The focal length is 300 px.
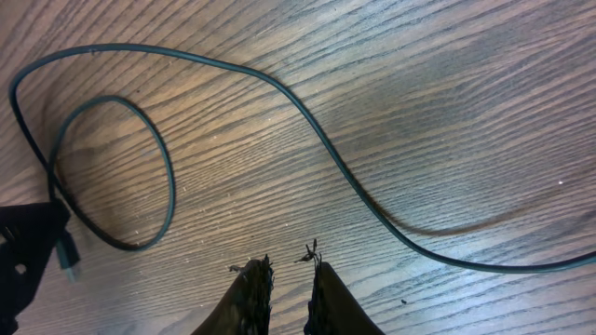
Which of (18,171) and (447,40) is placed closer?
(447,40)

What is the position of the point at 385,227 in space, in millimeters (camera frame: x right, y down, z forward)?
(57, 39, 191)

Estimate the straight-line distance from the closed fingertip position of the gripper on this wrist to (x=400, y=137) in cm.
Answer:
11.3

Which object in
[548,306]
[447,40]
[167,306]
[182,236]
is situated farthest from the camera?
[167,306]

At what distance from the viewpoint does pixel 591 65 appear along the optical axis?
5.66 inches

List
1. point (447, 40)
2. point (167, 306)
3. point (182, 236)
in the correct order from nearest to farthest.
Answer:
point (447, 40)
point (182, 236)
point (167, 306)

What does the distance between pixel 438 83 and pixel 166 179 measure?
191 millimetres

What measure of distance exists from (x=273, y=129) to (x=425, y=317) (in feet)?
0.53

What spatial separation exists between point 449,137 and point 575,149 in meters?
0.06

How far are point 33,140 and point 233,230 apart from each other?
0.603 ft

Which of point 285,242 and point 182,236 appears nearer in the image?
point 285,242

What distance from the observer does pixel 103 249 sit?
259 mm

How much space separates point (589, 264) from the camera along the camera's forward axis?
0.17 meters

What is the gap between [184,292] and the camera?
24.8cm

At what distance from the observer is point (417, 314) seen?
0.662 ft

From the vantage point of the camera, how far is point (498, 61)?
15.3cm

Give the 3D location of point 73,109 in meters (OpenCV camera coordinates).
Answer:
(-0.168, -0.043, 0.227)

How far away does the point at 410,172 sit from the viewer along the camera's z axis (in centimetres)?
17.8

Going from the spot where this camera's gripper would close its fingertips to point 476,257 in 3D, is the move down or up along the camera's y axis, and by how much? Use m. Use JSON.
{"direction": "down", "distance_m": 0.021}

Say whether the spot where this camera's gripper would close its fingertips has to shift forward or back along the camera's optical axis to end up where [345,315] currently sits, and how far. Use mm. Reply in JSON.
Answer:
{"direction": "back", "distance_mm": 34}

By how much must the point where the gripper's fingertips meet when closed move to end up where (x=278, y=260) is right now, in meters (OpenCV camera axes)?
(-0.011, 0.033, 0.123)

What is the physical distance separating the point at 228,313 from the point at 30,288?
194mm

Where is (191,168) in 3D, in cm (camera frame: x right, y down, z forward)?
(-7.4, 0.2, 21.5)

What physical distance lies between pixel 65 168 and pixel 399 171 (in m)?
0.26

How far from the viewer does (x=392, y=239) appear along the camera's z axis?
0.630 ft

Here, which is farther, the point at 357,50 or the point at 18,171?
the point at 18,171

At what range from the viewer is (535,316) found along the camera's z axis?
182mm
